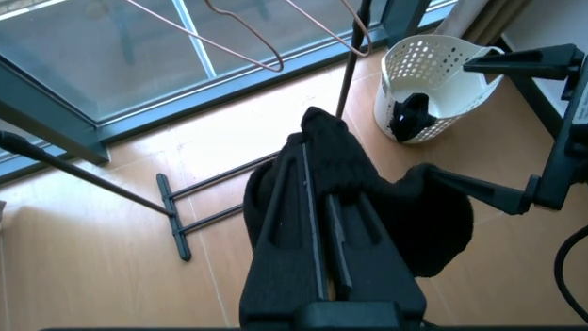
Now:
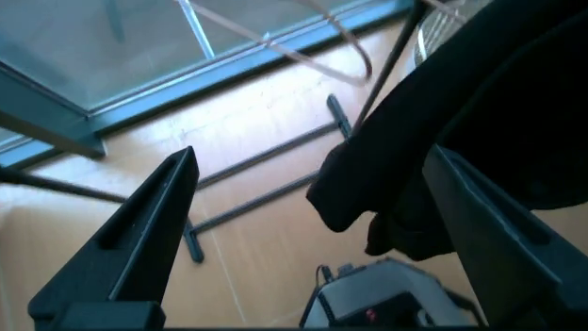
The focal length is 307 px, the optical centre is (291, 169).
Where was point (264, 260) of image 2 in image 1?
[248, 262]
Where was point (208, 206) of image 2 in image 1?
[198, 209]
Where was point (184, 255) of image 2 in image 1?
[173, 253]
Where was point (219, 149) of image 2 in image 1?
[210, 159]
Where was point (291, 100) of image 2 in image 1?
[278, 117]
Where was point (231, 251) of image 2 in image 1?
[218, 252]
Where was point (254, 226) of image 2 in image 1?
[240, 230]
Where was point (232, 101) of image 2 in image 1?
[225, 117]
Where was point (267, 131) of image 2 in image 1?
[255, 144]
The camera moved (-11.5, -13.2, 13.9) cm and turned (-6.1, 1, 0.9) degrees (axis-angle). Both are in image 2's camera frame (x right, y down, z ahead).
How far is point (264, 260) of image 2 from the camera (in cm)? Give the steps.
In image 1: (248, 262)
Lens distortion: small
Corrected for the turn = (248, 262) rotated by (6.1, -1, -0.9) degrees = (245, 228)
Shift in y = 228 - 260 = -32 px
Pixels from centre = 228 - 169 = 59 px
Depth = (focal length × move down - pixels from centre × move ahead) / shift = (307 × (-13.2) - 59 × 13.9) / (-32) = (-4052.4 - 820.1) / (-32) = -4872.5 / (-32) = 152.3 cm
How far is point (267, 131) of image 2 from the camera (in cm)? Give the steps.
In image 1: (255, 144)
Lens distortion: small
Corrected for the turn = (255, 144) rotated by (6.1, -1, -0.9) degrees = (248, 111)
Shift in y = 111 - 131 = -20 px
Pixels from centre = 111 - 169 = -58 px
Depth = (focal length × move down - pixels from centre × move ahead) / shift = (307 × (-13.2) - (-58) × 13.9) / (-20) = (-4052.4 - (-806.2)) / (-20) = -3246.2 / (-20) = 162.3 cm
